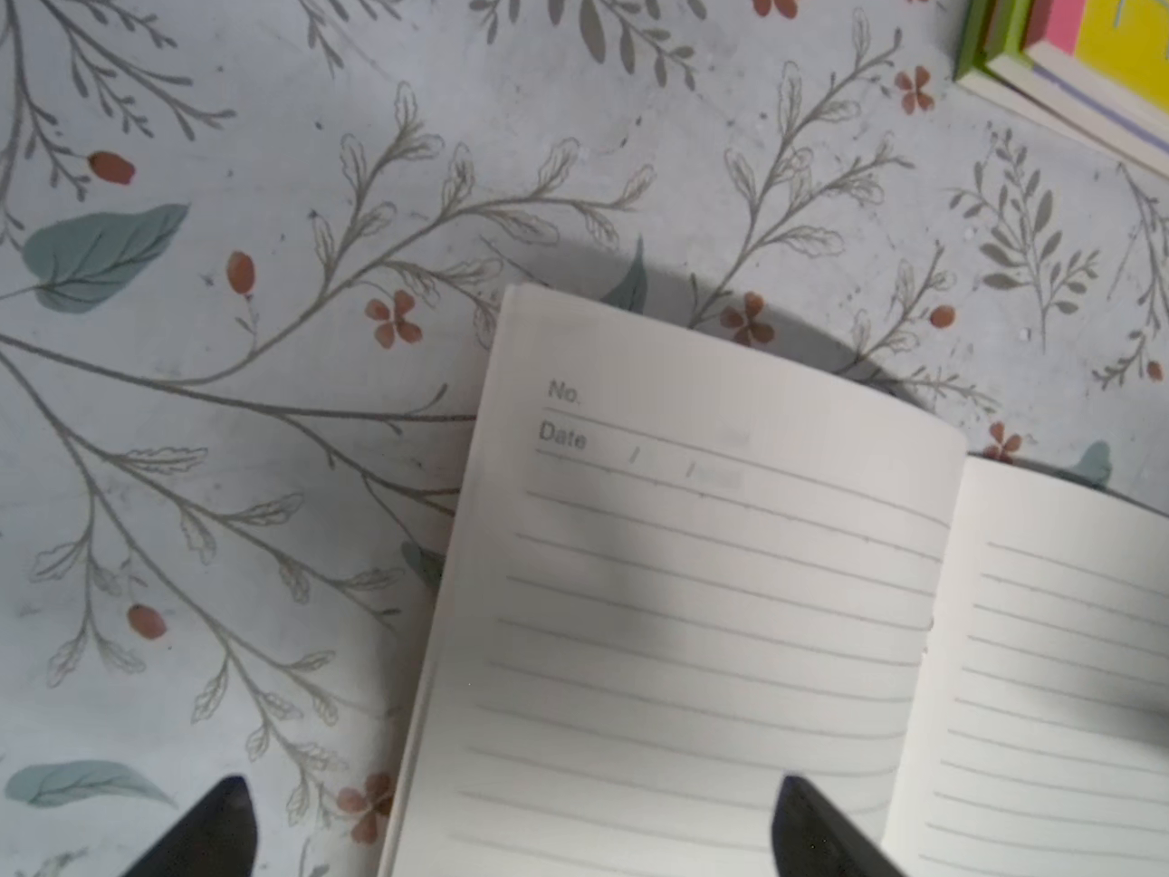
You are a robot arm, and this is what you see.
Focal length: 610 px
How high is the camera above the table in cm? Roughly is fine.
14
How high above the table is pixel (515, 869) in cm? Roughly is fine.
2
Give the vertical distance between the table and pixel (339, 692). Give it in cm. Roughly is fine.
0
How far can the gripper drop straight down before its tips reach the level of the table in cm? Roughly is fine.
5
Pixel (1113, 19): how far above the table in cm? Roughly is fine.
2
